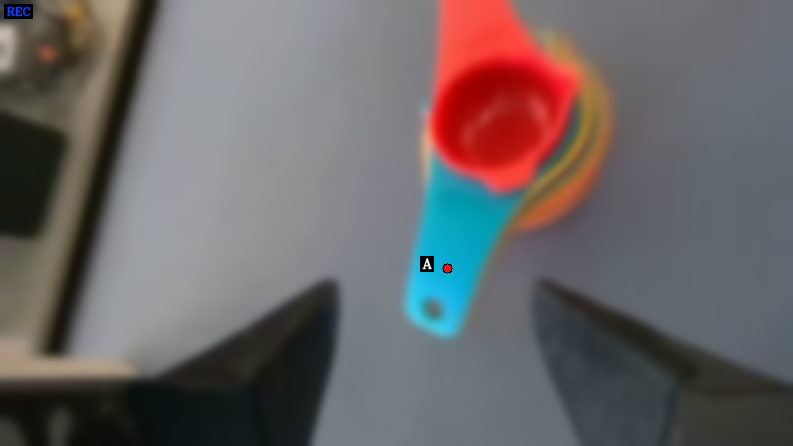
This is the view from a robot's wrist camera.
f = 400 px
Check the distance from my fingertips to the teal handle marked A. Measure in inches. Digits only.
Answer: 2.6
